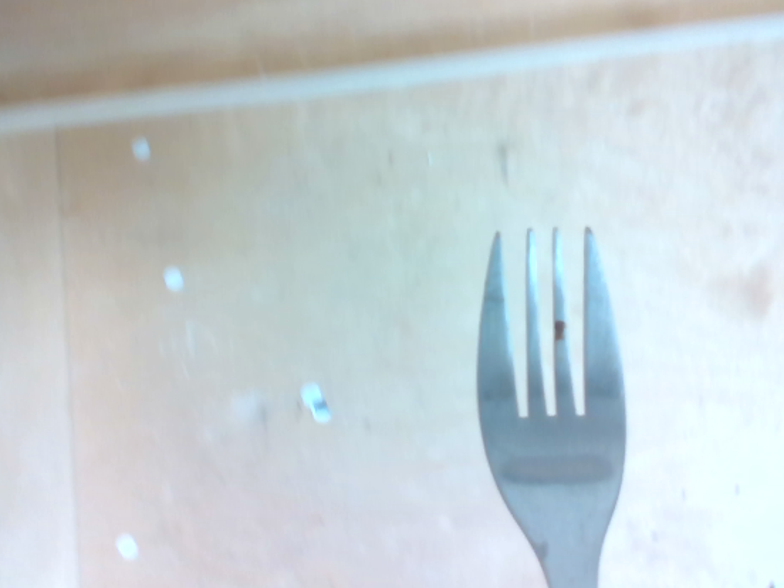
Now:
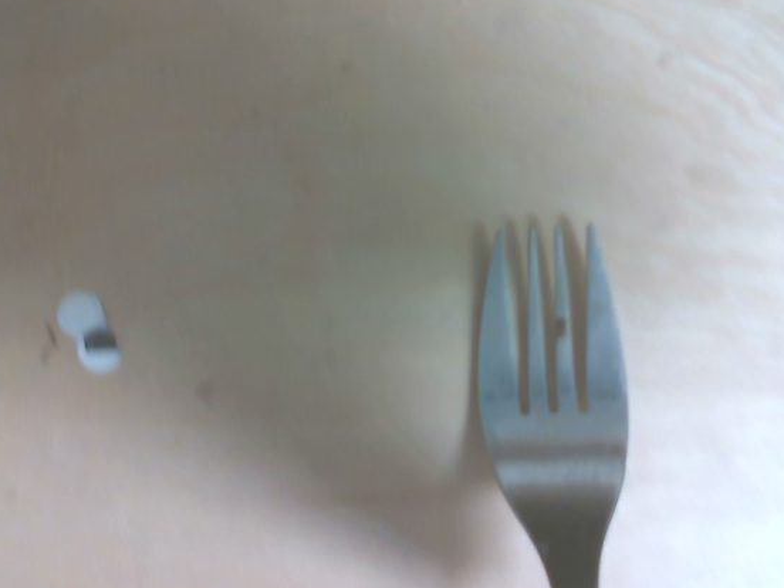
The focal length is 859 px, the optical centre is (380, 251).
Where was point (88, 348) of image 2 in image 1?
[316, 410]
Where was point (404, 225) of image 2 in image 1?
[453, 337]
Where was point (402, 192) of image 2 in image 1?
[451, 322]
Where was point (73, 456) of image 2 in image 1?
[314, 462]
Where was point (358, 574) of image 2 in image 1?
[452, 504]
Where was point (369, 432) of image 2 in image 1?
[449, 436]
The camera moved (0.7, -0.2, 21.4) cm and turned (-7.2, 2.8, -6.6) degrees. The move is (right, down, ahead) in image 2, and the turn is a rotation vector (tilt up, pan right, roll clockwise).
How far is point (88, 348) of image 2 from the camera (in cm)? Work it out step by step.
Match in image 1: (316, 410)
Lens distortion: small
Corrected for the turn = (316, 410) rotated by (7.2, -2.8, 6.6) degrees = (263, 290)
Disparity in x = 263 - 88 = 175 px
Pixels from centre = 263 - 380 = -117 px
Depth = (focal length * move right - pixels from centre * move ahead) / disparity = (859 * 0.7 - (-117) * 21.4) / 175 = (601.3 - (-2503.8)) / 175 = 3105.1 / 175 = 17.7 cm
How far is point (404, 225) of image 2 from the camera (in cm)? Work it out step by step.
Match in image 1: (453, 337)
Lens distortion: small
Corrected for the turn = (453, 337) rotated by (7.2, -2.8, 6.6) degrees = (407, 234)
Disparity in y = 234 - 225 = 9 px, too small to triangulate
Estimated depth ≈ 17.9 cm
